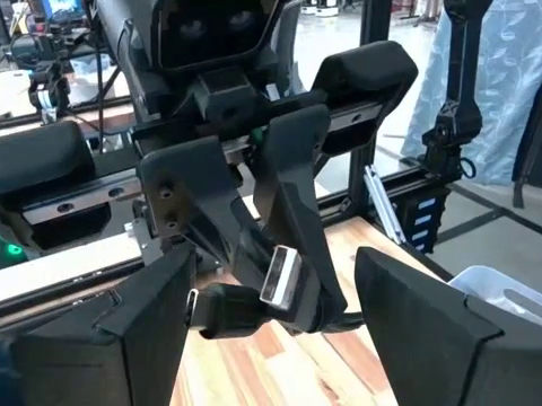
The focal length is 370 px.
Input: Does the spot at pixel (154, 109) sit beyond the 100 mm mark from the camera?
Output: Yes.
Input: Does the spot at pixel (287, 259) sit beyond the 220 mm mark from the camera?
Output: No.
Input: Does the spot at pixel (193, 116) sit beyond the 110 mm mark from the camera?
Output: Yes.
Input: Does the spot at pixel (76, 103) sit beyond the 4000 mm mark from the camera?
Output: No.
